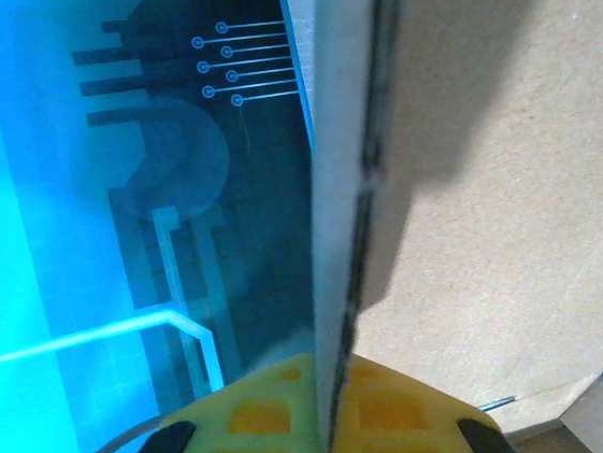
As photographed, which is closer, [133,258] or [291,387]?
[291,387]

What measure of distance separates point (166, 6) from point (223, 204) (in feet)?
0.983

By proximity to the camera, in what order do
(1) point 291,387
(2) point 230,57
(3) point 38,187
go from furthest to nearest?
(2) point 230,57 → (3) point 38,187 → (1) point 291,387

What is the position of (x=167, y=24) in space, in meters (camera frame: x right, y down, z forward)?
(-0.195, -0.295, 0.612)

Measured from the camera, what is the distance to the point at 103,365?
601mm

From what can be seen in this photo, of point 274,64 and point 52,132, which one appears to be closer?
point 52,132

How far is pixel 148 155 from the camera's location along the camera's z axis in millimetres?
609

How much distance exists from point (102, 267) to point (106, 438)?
24.0cm

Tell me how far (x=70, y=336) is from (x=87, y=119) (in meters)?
0.300

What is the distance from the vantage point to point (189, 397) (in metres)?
0.626

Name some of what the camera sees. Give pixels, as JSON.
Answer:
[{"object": "panel", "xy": [344, 171]}]

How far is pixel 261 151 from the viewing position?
2.111 feet

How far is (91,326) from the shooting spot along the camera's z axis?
59.7 cm

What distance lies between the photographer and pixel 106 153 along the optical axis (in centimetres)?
59.8

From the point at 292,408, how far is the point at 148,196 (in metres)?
0.587

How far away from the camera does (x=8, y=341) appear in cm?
57.5

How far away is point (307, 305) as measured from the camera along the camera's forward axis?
2.172 ft

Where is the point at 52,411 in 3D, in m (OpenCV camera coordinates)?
(-0.340, 0.252, 0.587)
